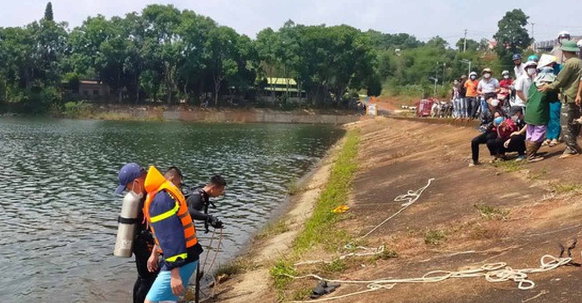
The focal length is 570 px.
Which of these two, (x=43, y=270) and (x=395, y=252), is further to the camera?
(x=43, y=270)

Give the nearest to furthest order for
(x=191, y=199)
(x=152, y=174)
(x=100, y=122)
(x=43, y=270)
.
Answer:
(x=152, y=174) < (x=191, y=199) < (x=43, y=270) < (x=100, y=122)

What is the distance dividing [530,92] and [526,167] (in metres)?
1.73

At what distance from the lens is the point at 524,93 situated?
14.4 metres

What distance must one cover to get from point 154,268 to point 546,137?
1087cm

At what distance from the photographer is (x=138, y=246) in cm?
757

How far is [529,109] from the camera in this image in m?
12.7

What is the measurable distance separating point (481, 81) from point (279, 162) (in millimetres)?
14061

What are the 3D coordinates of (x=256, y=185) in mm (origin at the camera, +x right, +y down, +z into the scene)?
(-1353, 1331, 22701)

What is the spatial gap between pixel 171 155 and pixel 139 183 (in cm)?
2620

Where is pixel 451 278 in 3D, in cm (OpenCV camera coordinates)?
(192, 153, 681)

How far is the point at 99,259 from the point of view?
11942mm

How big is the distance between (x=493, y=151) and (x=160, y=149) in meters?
25.9

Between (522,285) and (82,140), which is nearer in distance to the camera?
(522,285)

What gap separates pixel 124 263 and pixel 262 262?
2883 millimetres

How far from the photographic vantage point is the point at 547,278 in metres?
6.04

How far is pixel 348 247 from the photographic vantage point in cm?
973

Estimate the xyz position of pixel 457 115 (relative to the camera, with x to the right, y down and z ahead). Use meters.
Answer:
(7.87, -1.71, 26.85)

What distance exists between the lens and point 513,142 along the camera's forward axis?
13.7 metres

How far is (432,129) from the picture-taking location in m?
30.0

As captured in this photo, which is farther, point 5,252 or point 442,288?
point 5,252

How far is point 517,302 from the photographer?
5659 millimetres

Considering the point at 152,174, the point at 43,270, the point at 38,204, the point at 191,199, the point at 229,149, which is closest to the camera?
the point at 152,174
